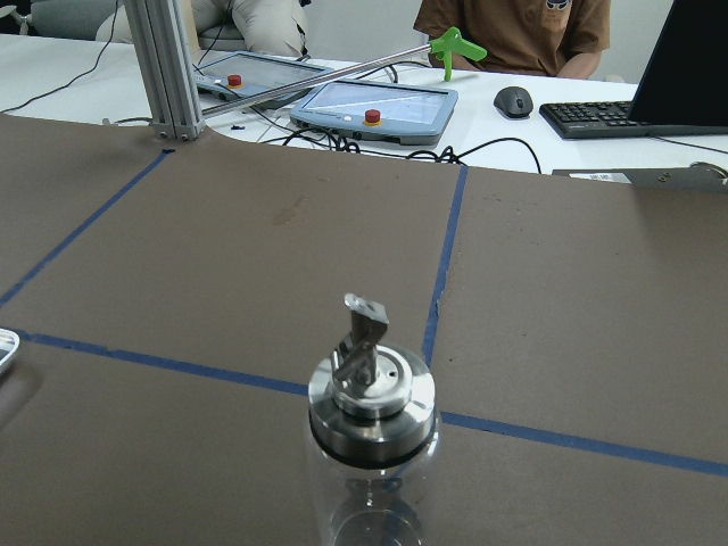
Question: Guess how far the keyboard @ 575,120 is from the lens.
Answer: 101.4cm.

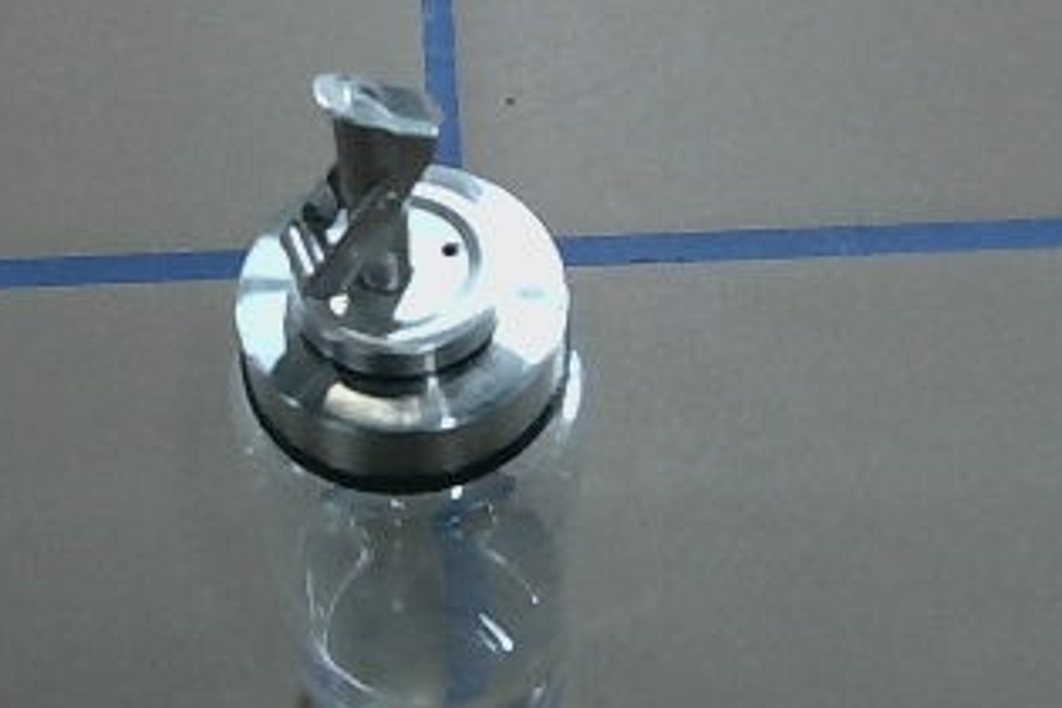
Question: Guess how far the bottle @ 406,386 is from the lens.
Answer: 22.8cm.

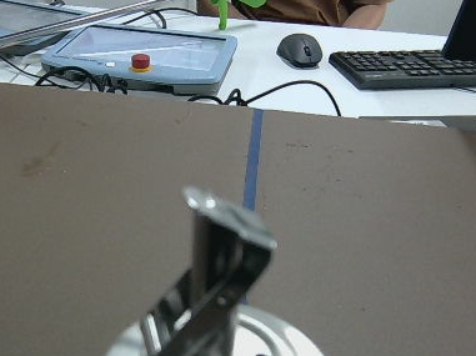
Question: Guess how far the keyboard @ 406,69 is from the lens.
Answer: 98.1cm.

